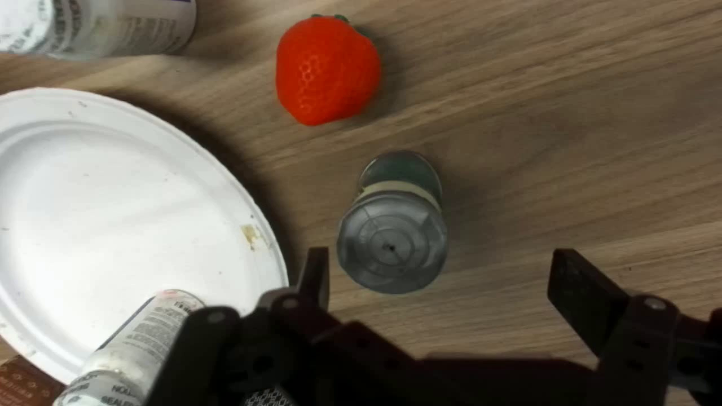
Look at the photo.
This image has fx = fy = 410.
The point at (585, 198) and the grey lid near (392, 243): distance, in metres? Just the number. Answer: 0.114
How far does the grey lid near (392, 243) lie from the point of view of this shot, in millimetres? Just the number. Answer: 163
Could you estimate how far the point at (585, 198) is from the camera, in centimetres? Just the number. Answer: 21.1
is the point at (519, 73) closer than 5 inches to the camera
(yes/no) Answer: no
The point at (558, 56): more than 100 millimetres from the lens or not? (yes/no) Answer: yes
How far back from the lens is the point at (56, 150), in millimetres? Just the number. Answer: 239
